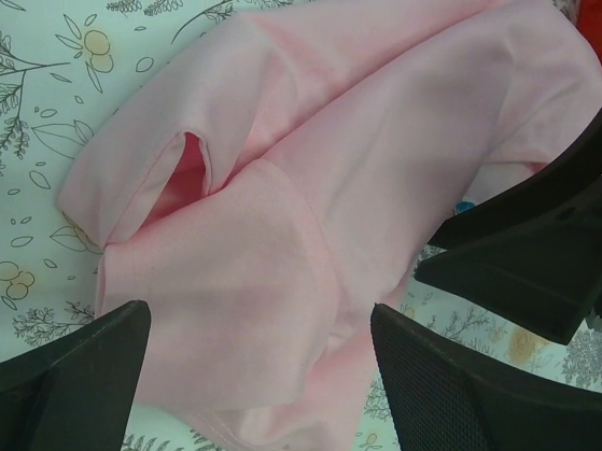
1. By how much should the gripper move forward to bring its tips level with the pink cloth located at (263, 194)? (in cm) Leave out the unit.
6.0
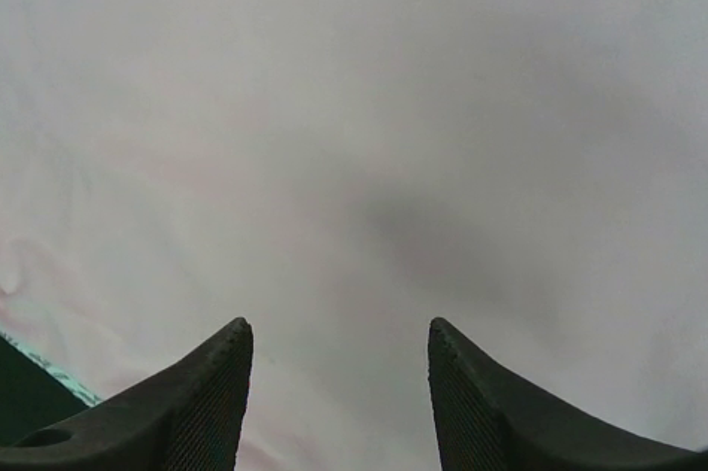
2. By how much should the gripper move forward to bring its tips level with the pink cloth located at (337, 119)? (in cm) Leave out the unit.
8.3
